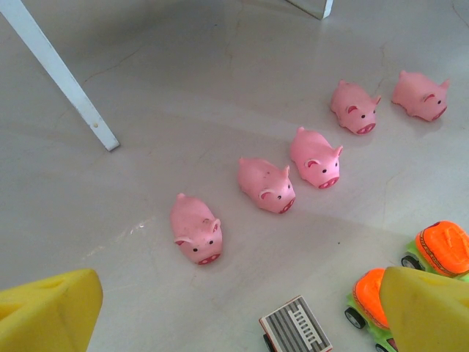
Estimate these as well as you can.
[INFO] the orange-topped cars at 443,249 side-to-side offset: 12 centimeters to the right
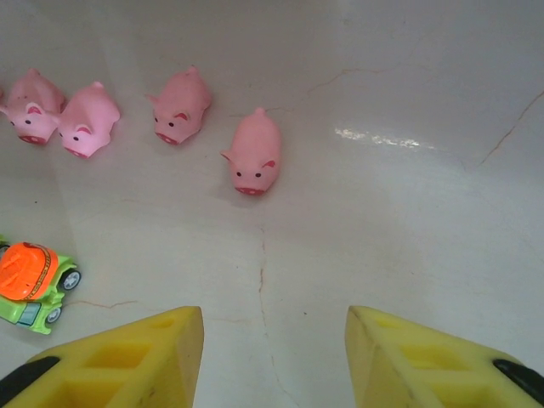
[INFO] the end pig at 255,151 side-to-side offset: 1 centimeter to the left
